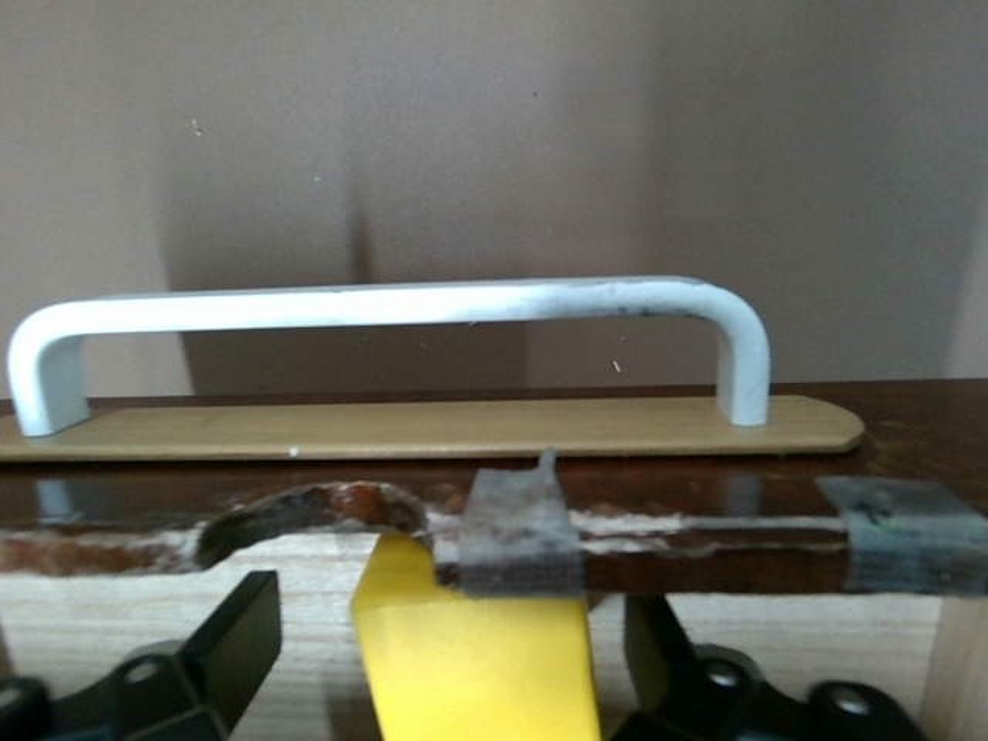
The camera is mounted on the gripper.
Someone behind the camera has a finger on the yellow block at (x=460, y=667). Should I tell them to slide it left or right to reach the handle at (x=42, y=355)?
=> left
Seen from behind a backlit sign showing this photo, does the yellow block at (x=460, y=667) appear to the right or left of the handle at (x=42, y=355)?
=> left
